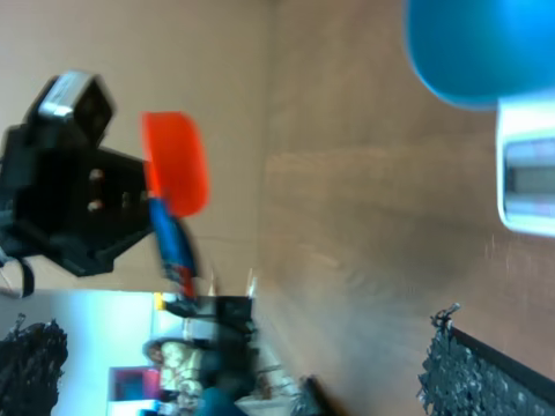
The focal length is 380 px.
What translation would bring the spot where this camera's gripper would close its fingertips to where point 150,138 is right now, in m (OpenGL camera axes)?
(-0.058, 0.070, -0.093)

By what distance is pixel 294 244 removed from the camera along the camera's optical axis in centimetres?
70.9

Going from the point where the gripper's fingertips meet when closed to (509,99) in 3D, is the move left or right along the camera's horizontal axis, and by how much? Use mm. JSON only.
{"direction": "right", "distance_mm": 117}

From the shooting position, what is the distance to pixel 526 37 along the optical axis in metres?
0.245

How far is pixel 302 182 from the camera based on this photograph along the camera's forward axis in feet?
2.266

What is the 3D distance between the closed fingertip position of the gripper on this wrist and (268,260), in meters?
0.760

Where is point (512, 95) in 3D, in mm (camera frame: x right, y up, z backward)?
(110, 53, -183)

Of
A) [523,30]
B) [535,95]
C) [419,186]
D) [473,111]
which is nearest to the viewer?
[535,95]

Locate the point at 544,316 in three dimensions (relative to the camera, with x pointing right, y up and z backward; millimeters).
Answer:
(180, -73, -266)

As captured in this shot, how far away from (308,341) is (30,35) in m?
0.861

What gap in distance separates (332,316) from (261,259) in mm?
373

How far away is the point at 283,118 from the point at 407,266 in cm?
49.5

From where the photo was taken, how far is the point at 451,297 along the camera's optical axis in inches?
13.51

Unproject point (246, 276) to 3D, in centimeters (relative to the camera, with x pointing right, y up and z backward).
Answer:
(-8.4, -18.3, -100.0)

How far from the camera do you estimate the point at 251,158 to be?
962 mm

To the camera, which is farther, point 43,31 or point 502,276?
point 43,31

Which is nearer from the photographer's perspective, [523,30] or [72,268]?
[72,268]

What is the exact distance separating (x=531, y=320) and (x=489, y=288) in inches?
1.50

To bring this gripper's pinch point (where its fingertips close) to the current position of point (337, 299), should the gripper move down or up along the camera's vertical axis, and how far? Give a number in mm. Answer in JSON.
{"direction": "down", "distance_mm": 96}

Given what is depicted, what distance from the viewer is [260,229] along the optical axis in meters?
0.927

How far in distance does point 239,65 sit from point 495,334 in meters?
0.803

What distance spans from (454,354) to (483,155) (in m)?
0.276

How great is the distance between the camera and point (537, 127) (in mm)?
254

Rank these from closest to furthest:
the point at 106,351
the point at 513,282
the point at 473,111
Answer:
the point at 513,282 → the point at 473,111 → the point at 106,351

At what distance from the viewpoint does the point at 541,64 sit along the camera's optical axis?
231mm

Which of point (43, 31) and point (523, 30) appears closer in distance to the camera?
point (523, 30)

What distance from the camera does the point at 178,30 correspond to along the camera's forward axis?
33.72 inches
